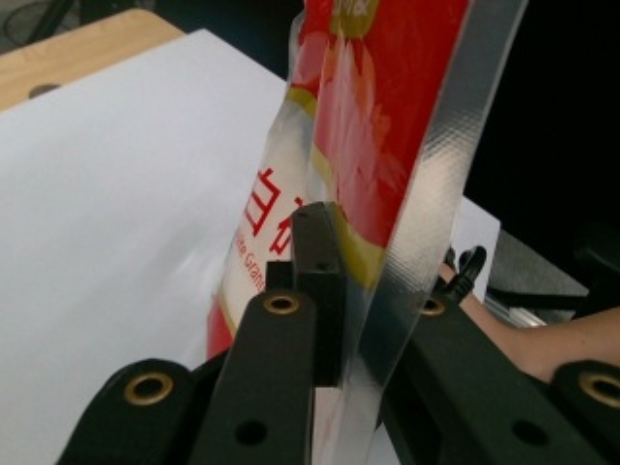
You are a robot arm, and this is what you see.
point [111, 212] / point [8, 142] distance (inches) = 5
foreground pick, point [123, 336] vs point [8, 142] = point [123, 336]
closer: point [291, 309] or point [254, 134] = point [291, 309]
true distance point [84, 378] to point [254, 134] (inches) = 13
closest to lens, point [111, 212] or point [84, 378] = point [84, 378]
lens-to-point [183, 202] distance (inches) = 16
